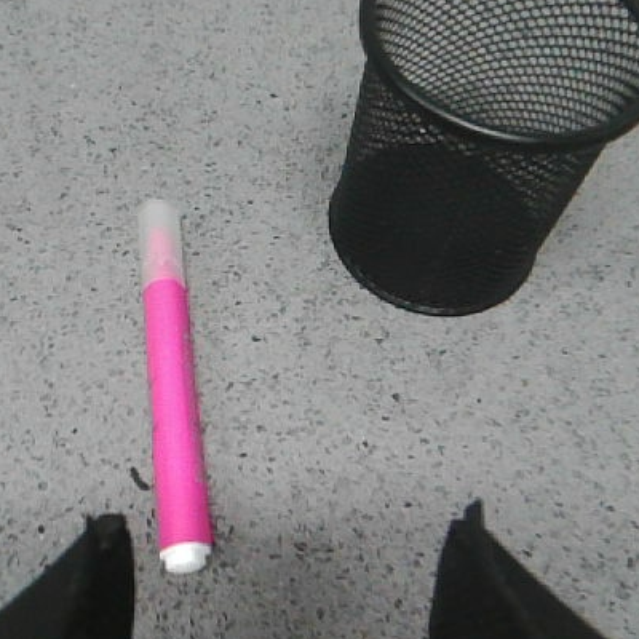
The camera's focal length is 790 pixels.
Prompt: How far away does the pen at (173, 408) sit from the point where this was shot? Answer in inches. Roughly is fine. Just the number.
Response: 10

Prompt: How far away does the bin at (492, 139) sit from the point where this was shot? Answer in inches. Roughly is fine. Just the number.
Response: 8

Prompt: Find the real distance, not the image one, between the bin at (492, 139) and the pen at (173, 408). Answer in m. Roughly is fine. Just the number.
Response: 0.12

